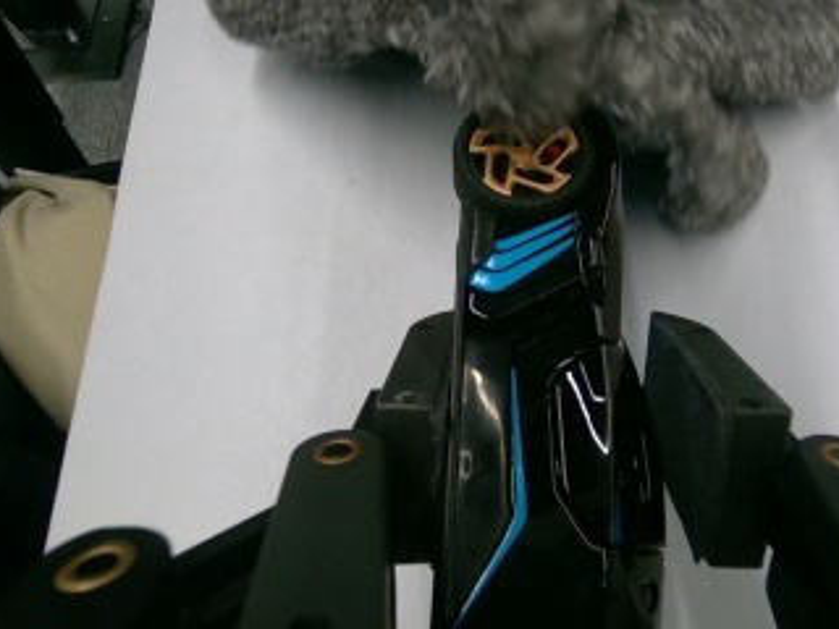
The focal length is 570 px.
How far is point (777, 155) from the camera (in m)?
0.169
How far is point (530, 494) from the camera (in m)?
0.073
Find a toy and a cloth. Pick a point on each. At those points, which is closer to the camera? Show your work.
Toy: at (486, 48), depth ≈ 8.9 cm
Cloth: at (35, 284), depth ≈ 25.2 cm
Compare the depths: 8.9 < 25.2
Closer to the camera: toy
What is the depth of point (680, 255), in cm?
15.6
